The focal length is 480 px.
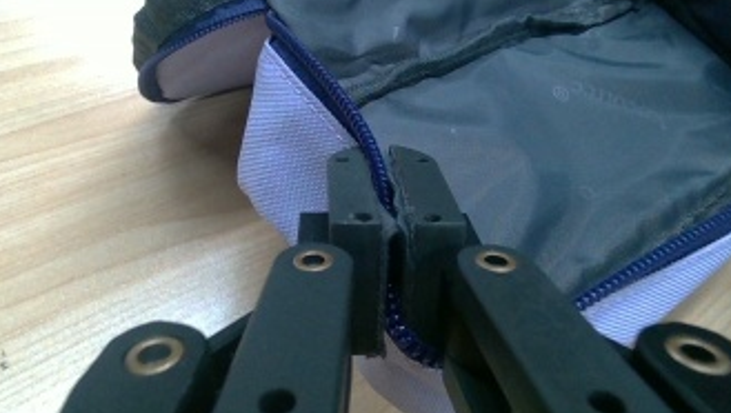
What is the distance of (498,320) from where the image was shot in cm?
6.3

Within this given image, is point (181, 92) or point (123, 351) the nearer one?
point (123, 351)

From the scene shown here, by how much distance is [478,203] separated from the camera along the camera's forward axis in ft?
0.475

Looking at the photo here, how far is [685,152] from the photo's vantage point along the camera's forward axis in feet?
0.579

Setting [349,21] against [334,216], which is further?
[349,21]

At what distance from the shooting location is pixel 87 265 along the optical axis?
0.563 ft

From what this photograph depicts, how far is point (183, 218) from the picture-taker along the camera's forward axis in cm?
19.0

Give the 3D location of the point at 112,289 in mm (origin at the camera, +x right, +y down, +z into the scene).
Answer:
(-91, 30, 169)

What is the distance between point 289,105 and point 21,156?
0.459 feet

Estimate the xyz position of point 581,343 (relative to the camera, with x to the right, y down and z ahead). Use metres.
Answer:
(0.026, 0.016, 0.059)

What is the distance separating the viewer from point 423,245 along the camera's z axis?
0.268ft

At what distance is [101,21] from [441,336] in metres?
0.239

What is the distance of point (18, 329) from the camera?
15.6 cm

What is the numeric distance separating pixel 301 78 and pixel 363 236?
0.049 metres

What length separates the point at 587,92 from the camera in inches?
7.54

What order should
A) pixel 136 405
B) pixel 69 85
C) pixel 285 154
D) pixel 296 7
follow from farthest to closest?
pixel 69 85 > pixel 296 7 > pixel 285 154 > pixel 136 405

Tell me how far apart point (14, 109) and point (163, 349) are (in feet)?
0.638

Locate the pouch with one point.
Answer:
(565, 138)
